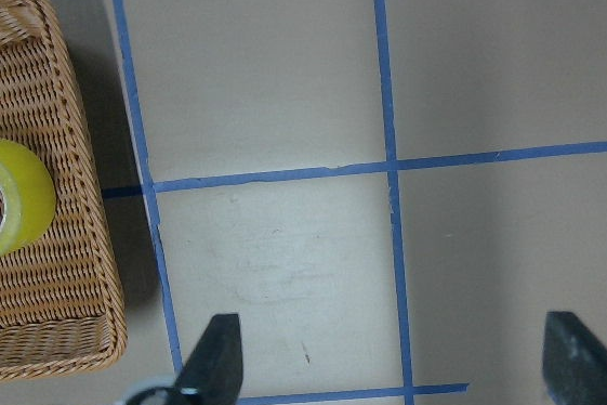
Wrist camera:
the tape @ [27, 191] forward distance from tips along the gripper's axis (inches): 11.3
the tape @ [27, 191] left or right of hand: left
